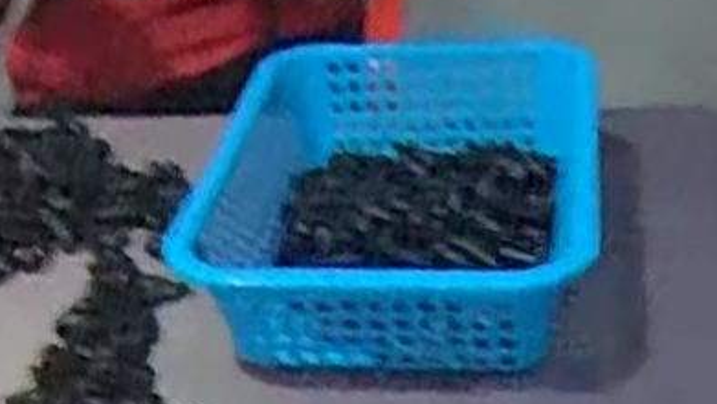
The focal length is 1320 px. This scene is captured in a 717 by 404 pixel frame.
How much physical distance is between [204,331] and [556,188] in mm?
232

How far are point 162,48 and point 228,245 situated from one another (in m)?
0.432

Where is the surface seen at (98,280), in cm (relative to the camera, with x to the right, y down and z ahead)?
(-15.7, 4.7, 80.4)

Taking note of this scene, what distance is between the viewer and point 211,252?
808 mm

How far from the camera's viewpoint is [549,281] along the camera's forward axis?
2.085ft

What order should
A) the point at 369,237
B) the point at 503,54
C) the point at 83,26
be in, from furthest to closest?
the point at 83,26 → the point at 503,54 → the point at 369,237

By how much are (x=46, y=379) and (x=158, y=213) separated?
18.8 cm

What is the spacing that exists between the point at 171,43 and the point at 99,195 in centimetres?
31.9

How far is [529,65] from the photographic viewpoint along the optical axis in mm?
844

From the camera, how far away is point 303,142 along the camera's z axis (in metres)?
0.907

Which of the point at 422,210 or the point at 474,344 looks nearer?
the point at 474,344

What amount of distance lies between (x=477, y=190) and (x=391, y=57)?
14.0cm

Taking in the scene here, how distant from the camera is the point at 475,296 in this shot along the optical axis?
2.109 feet

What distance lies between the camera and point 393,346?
27.03 inches

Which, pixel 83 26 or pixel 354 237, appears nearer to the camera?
pixel 354 237

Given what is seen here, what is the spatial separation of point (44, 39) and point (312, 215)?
0.556 m

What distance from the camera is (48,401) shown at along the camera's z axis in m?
0.701

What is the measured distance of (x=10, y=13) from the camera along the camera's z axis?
1.261 meters

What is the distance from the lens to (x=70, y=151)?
92.6cm

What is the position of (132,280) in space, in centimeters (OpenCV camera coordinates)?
(-13.5, 4.7, 79.8)

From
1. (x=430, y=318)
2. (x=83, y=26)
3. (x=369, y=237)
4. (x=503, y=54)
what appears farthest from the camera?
(x=83, y=26)

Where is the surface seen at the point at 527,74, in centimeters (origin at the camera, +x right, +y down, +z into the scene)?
(10.8, -8.2, 84.7)
